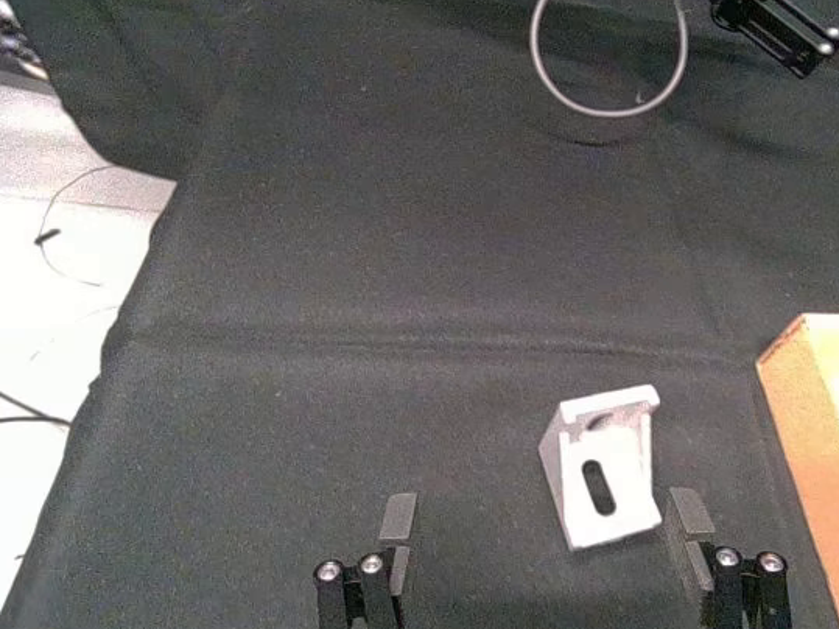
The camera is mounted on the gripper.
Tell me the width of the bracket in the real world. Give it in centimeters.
3.9 cm
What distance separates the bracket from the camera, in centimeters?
22.9 cm
